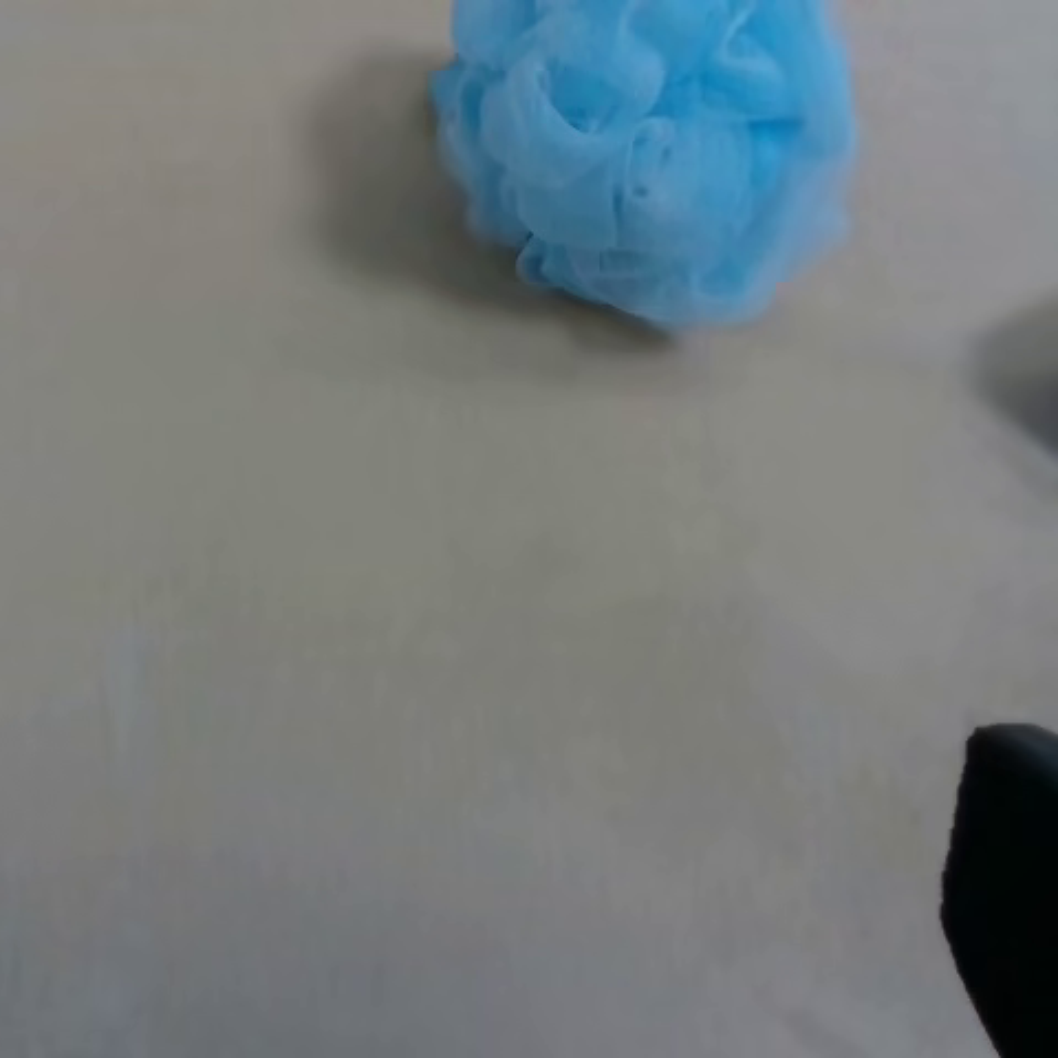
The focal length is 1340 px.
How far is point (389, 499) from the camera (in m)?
0.430
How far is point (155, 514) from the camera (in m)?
0.425
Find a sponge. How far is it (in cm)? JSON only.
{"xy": [651, 146], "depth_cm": 40.0}
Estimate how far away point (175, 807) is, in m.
0.374
